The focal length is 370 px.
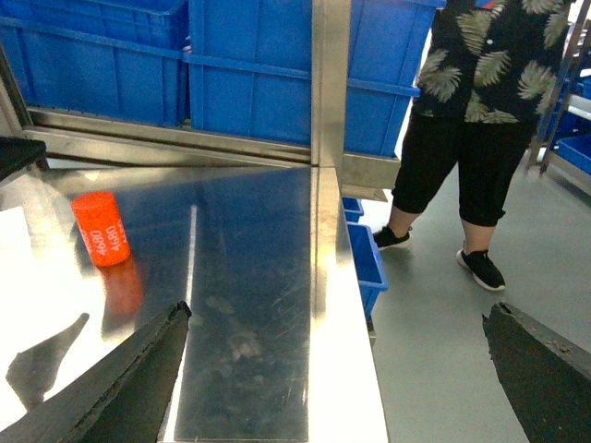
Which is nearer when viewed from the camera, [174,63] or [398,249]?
[174,63]

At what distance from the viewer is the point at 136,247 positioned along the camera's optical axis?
0.500 m

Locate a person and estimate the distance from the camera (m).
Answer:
(471, 110), 1.348 m

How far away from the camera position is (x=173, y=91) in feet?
2.671

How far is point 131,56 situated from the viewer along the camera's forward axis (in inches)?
30.55

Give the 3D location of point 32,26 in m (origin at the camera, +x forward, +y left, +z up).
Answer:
(0.743, 0.539, 0.411)

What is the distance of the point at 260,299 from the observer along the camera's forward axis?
41.6 centimetres

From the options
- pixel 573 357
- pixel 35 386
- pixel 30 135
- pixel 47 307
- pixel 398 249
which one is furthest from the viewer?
pixel 398 249

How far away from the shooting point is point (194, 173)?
2.389 feet

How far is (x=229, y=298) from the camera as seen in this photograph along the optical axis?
16.41 inches

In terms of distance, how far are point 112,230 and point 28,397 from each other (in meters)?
0.196

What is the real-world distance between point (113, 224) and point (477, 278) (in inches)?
64.78

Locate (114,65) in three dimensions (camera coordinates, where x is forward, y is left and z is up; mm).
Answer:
(786, 400, 354)

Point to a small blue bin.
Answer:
[366, 269]

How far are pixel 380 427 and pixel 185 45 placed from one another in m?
0.828

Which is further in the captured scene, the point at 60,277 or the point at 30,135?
the point at 30,135

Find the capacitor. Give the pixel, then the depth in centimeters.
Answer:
[102,229], 43.9 centimeters

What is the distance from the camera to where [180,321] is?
10.0 centimetres

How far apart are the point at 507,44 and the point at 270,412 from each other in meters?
1.378

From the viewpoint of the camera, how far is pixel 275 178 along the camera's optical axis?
70.9 centimetres
